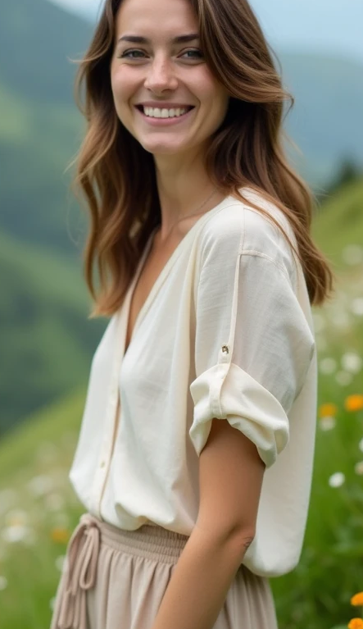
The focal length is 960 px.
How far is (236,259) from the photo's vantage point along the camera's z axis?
1861 millimetres

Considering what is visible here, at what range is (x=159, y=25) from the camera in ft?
7.04

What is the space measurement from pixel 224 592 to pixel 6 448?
21412 millimetres

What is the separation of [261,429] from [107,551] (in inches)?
24.3

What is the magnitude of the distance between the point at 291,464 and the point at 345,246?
20.5 meters

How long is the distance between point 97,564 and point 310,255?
88cm

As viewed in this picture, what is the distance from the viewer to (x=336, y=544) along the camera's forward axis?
11.3 ft

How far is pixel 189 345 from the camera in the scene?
6.66 feet

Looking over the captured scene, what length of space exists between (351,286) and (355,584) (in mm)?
4893

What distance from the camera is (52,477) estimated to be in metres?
8.33

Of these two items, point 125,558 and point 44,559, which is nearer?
point 125,558

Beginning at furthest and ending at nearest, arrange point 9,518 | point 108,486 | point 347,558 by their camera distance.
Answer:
point 9,518 → point 347,558 → point 108,486

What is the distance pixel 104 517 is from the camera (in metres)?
2.22

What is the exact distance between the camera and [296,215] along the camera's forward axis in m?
2.20

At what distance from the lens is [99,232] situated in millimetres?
2785

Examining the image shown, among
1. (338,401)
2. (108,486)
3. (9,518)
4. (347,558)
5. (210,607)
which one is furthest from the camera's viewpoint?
(9,518)

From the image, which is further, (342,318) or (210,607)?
(342,318)

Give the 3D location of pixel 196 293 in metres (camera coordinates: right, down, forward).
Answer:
(0.03, -0.05, 2.02)

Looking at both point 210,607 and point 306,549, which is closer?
point 210,607

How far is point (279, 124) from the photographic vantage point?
2.29m

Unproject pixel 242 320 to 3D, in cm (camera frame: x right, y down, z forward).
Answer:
(12, 1, 186)

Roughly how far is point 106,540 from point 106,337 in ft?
1.76

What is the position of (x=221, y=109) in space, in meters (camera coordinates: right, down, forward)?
(0.09, -0.48, 2.23)
